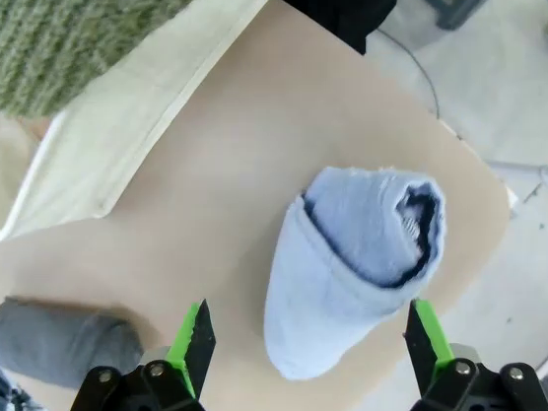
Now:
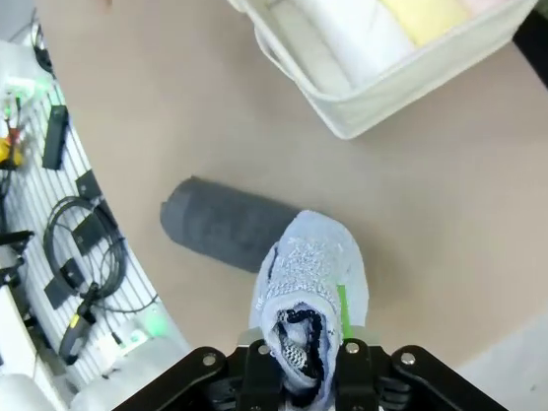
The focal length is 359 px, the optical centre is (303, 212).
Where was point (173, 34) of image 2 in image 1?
out of view
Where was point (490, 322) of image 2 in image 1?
[357, 367]
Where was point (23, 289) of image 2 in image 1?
out of view
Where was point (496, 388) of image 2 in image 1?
[467, 333]
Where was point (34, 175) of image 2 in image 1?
out of view
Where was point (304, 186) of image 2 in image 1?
[89, 281]
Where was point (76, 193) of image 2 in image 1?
out of view
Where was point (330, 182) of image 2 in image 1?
[109, 270]
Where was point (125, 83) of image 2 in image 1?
out of view
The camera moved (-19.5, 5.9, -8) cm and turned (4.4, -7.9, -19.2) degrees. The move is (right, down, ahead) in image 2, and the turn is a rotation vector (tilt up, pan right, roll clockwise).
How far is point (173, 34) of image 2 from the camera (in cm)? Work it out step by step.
Match in image 1: out of view, so can't triangulate
Depth by eye ≈ 45.6 cm
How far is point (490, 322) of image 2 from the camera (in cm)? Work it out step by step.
Match in image 1: (357, 367)
Lens distortion: too large to triangulate
Depth by eye ≈ 39.6 cm
